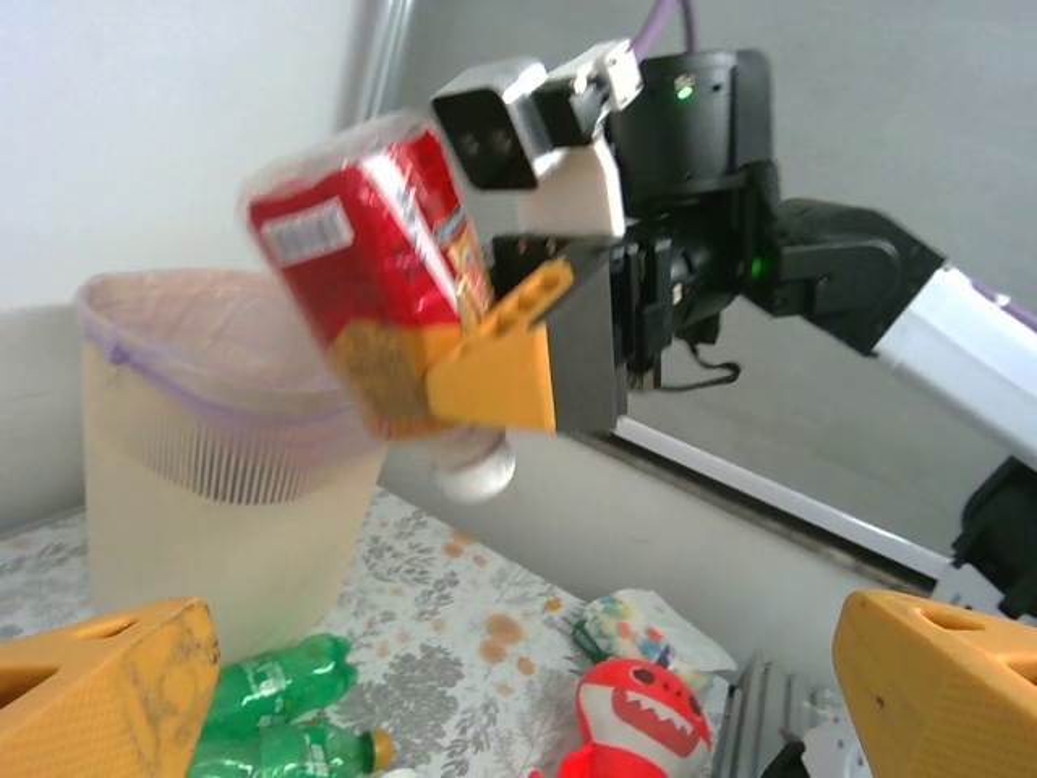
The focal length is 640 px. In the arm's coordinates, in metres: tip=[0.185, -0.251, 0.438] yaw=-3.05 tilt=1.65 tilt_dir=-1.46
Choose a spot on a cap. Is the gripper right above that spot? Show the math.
Cap: at (477, 482)
Where the gripper would land: below the image
Error right in the image ≈ -0.002 m
Error up in the image ≈ 0.129 m
Image right, in the arm's axes = (cos(yaw), sin(yaw)) = (cos(-3.05), sin(-3.05)) = (-0.996, -0.091)
Image up, in the arm's axes = (-sin(yaw), cos(yaw)) = (0.091, -0.996)
Move = error right × image right + error up × image up = -0.002 × (-0.996, -0.091) + 0.129 × (0.091, -0.996) = (0.014, -0.128) m
New position = tip + move = (0.185, -0.251) + (0.014, -0.128) = (0.199, -0.379) m
Distance to move = √(0.014² + (-0.128)²) = 0.129 m
Lined up (within 0.02 m)? 0.129 ≥ 0.02, so no
